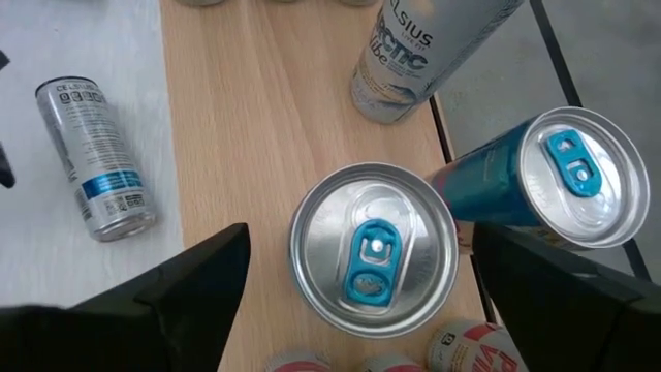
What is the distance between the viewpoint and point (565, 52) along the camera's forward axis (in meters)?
1.43

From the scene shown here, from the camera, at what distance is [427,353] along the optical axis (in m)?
0.23

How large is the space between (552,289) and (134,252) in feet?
1.23

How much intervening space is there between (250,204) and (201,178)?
0.122ft

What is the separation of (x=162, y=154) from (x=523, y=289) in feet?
1.24

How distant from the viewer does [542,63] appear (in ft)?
4.58

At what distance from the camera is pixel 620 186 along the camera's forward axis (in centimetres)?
11.6

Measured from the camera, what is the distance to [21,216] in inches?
13.30

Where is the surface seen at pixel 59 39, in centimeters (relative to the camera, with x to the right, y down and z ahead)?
(-30.6, -16.8, 38.0)

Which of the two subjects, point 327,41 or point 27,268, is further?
point 27,268

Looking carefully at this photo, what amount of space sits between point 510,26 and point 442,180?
62.72 inches

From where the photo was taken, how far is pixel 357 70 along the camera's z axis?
232mm

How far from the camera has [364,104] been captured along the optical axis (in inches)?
9.54

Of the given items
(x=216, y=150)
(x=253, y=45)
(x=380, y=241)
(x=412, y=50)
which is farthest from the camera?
(x=253, y=45)

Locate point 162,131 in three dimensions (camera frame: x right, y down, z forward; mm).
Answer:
(-186, -62, 379)

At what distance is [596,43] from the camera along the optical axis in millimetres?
1463

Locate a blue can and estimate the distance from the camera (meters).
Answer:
(537, 176), 0.113 meters

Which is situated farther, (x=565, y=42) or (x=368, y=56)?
(x=565, y=42)
